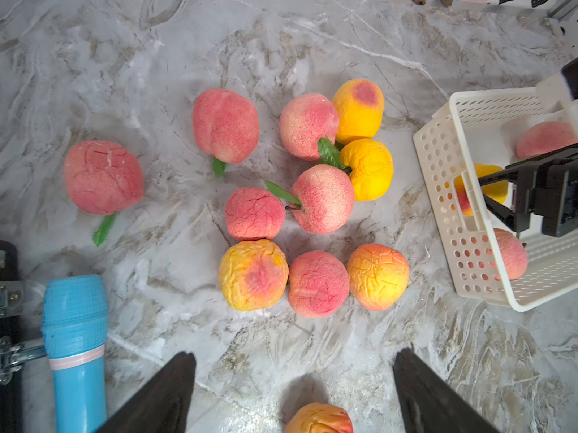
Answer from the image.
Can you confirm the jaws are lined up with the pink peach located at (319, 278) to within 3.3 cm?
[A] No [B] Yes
A
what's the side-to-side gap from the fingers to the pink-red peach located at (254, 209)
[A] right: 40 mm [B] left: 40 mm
B
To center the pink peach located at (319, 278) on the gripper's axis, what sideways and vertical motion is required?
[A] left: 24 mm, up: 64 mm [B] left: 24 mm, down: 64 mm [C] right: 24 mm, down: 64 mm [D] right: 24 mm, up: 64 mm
C
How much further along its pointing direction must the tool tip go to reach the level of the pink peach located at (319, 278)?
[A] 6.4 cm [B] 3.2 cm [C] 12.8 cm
C
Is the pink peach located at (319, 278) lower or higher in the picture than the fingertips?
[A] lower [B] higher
B
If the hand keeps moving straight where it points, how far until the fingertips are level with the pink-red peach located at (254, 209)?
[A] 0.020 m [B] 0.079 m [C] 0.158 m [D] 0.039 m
C
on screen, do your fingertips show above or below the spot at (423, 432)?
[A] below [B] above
B
